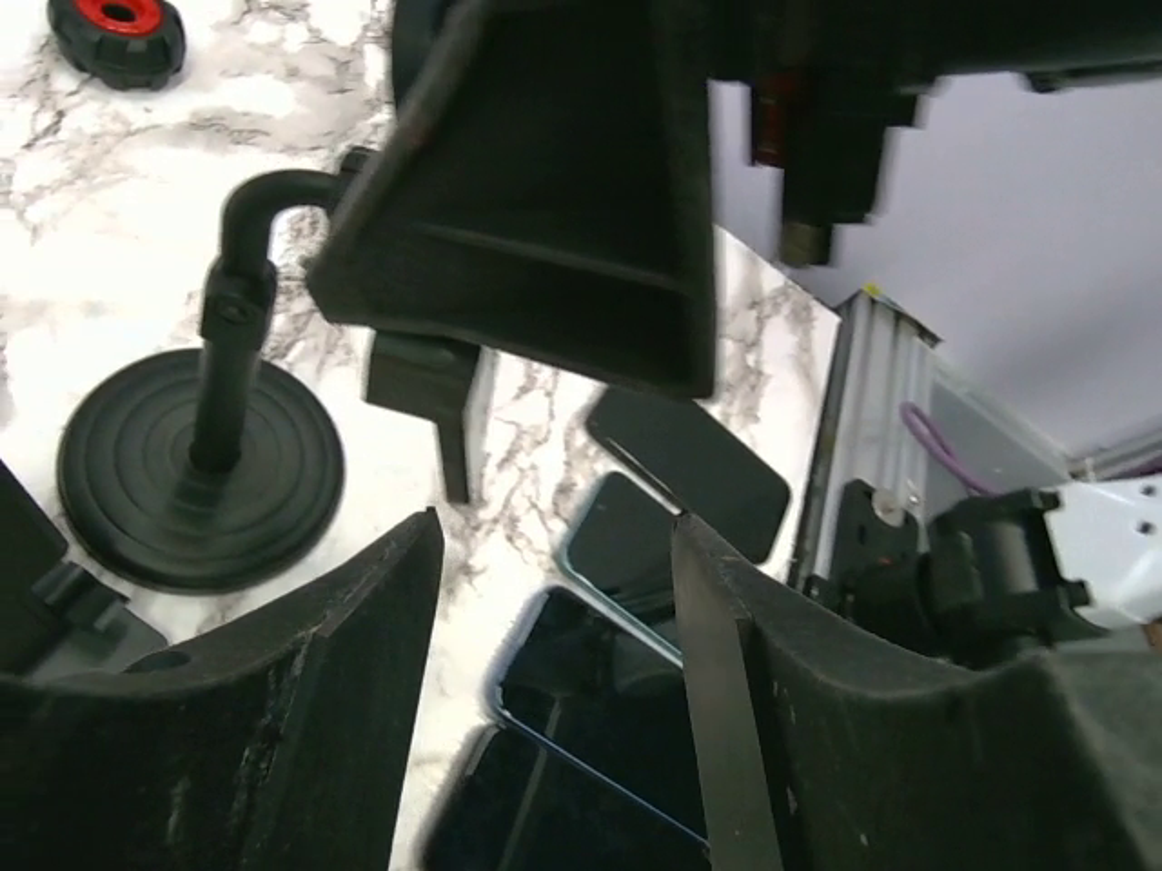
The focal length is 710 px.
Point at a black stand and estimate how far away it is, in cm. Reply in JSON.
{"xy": [200, 463], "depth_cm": 29.6}
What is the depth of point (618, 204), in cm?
10.2
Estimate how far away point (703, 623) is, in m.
0.106
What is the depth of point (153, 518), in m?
0.288
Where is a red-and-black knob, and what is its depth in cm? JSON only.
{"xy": [128, 44], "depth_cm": 34.9}
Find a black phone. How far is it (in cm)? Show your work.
Location: (587, 690)
Endpoints: (590, 770), (658, 652)
Apparent size = √((658 - 590)² + (770 - 652)²) = 136 px
Physical size ≈ 7.0 cm
Distance = focal length · physical size / apparent size = 710 · 7.0 / 136 = 36.5 cm
